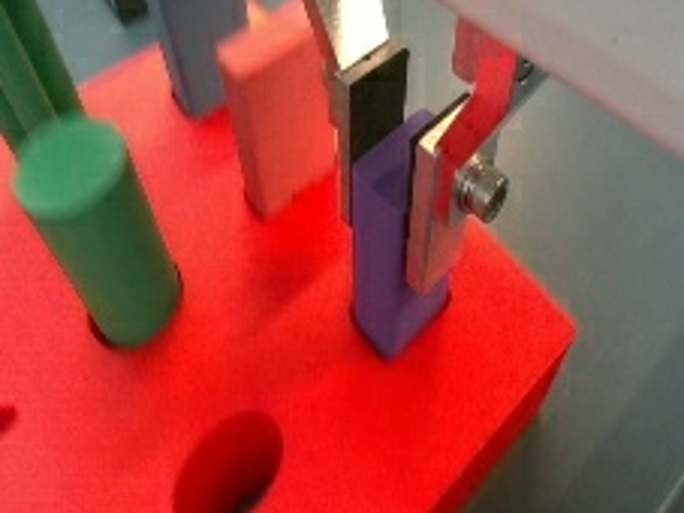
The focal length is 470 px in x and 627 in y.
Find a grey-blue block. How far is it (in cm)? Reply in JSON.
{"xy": [197, 13], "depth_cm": 21.0}
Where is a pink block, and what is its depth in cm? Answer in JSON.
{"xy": [269, 119], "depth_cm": 18.4}
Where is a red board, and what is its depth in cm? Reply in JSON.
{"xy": [447, 466], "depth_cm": 15.7}
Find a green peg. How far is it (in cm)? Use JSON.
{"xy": [97, 224], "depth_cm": 14.4}
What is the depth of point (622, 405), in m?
0.22
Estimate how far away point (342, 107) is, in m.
0.13
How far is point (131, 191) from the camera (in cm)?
15.0
